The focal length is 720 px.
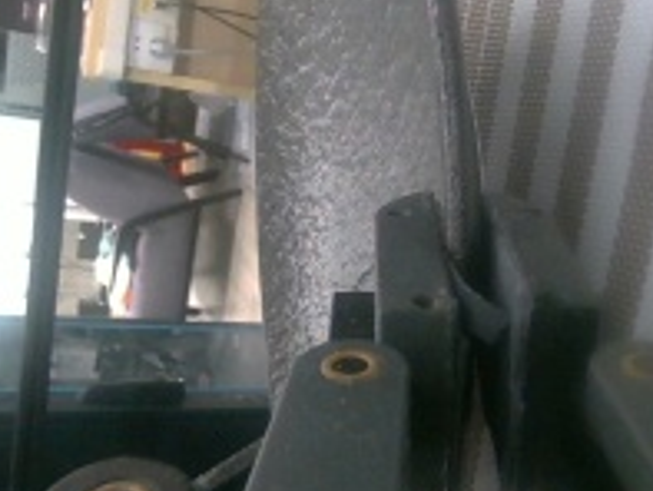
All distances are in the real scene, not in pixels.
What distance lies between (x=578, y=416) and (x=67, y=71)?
1.00 meters

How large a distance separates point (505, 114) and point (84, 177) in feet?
10.75

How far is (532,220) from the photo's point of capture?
99 millimetres

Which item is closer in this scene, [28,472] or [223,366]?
[28,472]

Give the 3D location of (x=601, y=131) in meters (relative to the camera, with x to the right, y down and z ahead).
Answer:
(0.064, -0.026, 0.161)

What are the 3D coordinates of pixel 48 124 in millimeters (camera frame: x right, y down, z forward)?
(-361, -158, 971)

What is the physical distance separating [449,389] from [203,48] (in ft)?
4.57

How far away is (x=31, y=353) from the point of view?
1.00 metres

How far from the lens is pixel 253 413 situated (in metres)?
1.41

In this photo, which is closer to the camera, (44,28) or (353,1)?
(353,1)

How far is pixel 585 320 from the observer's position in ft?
0.25

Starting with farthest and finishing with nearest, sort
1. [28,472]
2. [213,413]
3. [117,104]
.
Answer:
[117,104]
[213,413]
[28,472]

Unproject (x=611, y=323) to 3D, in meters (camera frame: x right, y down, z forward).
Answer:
(0.063, 0.017, 0.154)

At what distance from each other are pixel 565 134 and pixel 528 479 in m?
0.11

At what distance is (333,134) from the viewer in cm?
19.5

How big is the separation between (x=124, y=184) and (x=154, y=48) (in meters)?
2.03

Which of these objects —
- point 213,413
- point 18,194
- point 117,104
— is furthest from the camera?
point 18,194

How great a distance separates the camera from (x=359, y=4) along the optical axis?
180 millimetres

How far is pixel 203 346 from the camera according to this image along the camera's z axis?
1775 mm

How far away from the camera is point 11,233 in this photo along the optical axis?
168.75 inches

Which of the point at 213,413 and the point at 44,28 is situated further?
the point at 44,28

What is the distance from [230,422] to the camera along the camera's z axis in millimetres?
1394

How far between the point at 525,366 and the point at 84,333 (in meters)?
1.82
